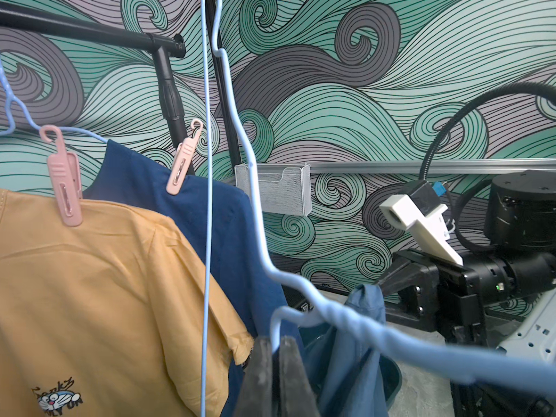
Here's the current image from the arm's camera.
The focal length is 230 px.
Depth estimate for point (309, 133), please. Approx. 781 millimeters.
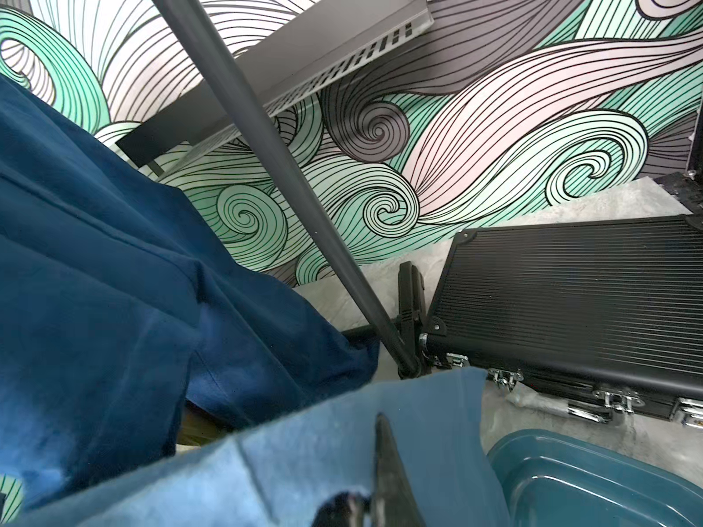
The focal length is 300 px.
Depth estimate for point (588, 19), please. Approx. 354 millimeters.
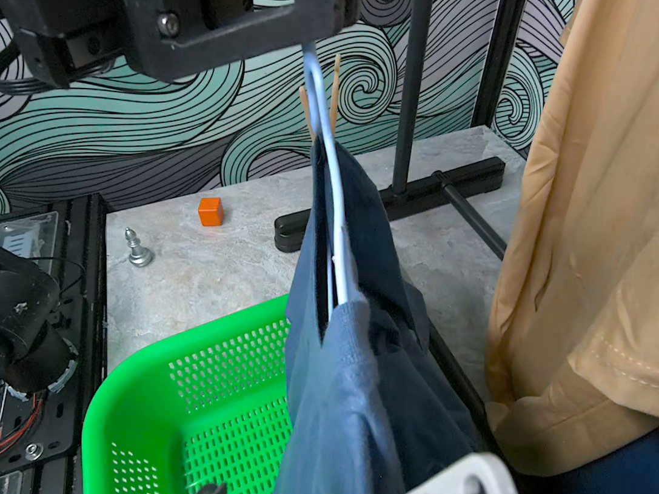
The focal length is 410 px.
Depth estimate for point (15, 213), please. Approx. 644 millimeters.
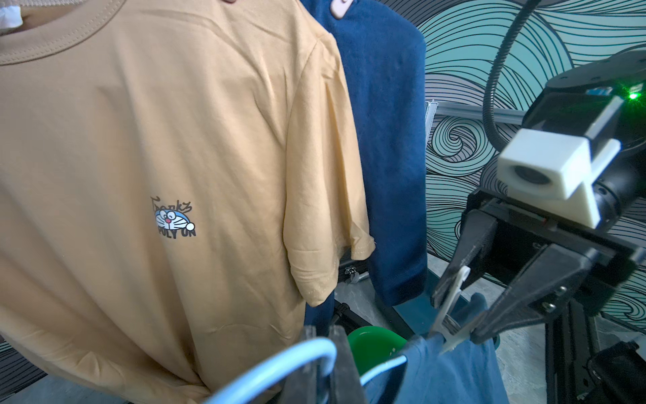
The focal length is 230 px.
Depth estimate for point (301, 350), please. Approx. 68 millimeters.
